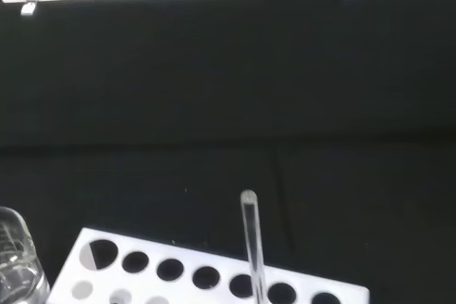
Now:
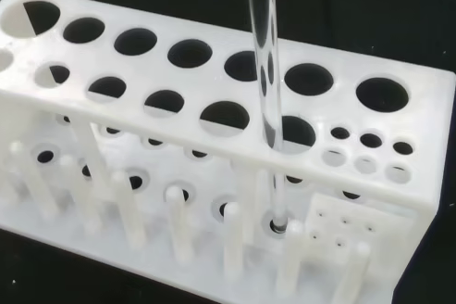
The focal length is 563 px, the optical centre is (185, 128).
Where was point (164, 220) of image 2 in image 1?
out of view
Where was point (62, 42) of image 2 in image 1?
[123, 272]
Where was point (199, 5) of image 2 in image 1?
[196, 209]
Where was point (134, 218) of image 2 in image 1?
out of view
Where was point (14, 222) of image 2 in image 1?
out of view
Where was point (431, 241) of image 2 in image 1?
out of view
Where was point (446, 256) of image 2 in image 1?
out of view
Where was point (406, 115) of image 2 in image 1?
out of view
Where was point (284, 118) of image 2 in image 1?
out of view
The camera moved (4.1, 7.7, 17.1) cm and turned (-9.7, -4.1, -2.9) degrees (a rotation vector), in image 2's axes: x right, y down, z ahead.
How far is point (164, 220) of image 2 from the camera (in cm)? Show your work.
Match in image 1: out of view, so can't triangulate
Depth by eye ~ 31.0 cm
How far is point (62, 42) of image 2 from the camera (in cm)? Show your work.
Match in image 1: (123, 272)
Lens distortion: small
Corrected for the turn = (123, 272) rotated by (9.7, 4.1, 2.9) degrees = (160, 171)
Parallax in y = 171 - 42 = 129 px
Pixels from centre = 171 - 128 = 43 px
Depth = (focal length * move down - pixels from centre * move ahead) / parallax = (563 * 7.7 - 43 * 17.1) / 129 = (4335.1 - 735.3) / 129 = 3599.8 / 129 = 27.9 cm
